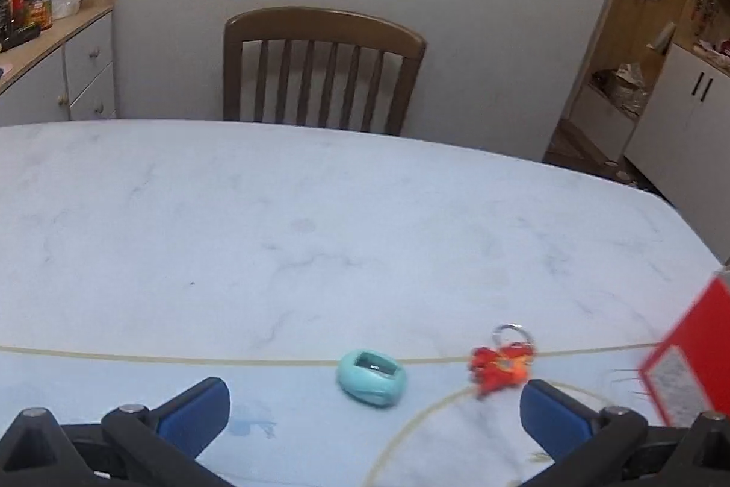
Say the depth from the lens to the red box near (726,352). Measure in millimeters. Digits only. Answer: 231
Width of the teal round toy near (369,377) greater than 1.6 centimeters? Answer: yep
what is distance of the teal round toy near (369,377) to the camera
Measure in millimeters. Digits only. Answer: 244
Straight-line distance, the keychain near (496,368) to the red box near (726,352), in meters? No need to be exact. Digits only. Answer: 0.16
